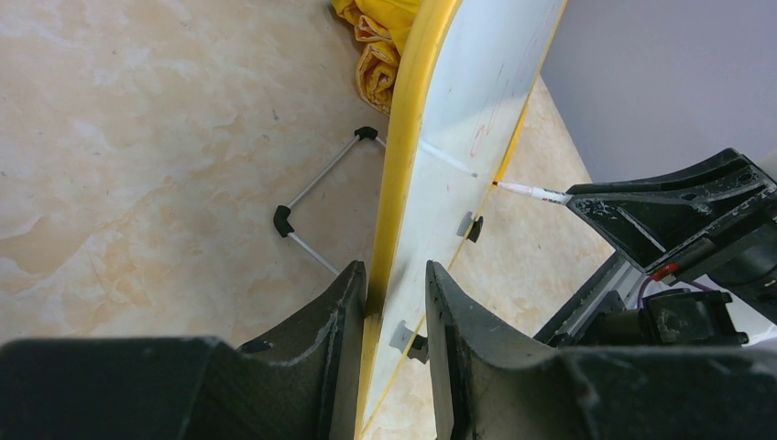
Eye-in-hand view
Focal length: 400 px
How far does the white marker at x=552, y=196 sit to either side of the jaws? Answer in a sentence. Seen from the wrist camera, the white marker at x=552, y=196 is offset from the fingertips by 0.131 m to the right.
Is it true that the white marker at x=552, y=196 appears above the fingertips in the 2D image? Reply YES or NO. YES.
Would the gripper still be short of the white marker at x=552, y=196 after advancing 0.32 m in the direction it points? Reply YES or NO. NO
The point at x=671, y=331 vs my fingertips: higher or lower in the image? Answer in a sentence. In the image, the point at x=671, y=331 appears lower than the fingertips.
